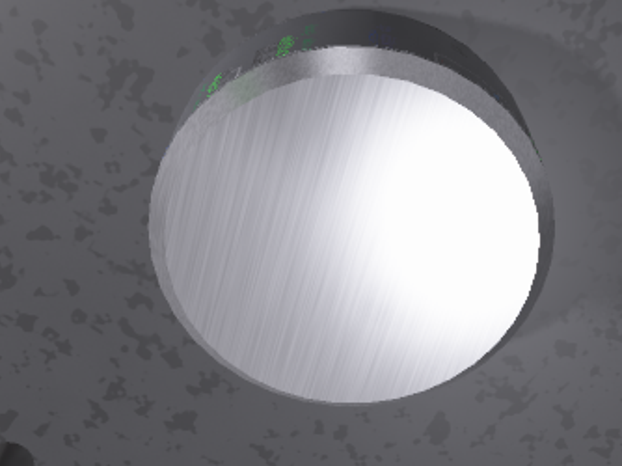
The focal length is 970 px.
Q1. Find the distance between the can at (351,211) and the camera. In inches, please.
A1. 7.7 inches.

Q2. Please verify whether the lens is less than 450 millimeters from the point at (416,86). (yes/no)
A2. Yes.

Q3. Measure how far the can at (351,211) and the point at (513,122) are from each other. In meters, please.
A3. Best guess: 0.037 meters.

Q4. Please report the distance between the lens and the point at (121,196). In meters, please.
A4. 0.235 meters from the camera.

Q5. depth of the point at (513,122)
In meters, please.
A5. I'd estimate 0.188 meters.

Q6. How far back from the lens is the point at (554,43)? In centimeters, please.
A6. Looks like 21.3 centimeters.

